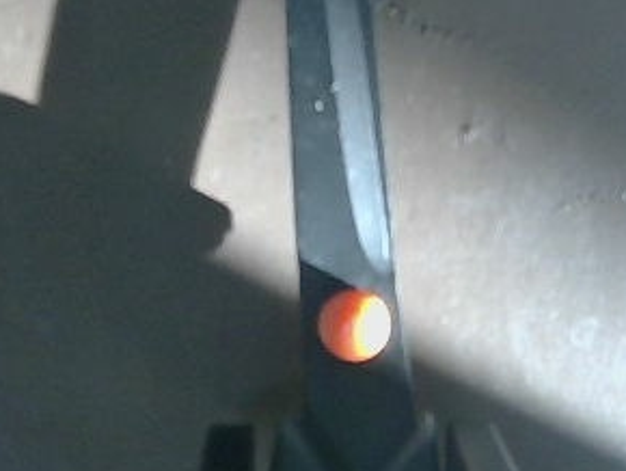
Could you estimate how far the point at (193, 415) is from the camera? ~6.1 inches
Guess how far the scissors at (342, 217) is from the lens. ~5.3 inches
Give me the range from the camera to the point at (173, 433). ~6.1 inches
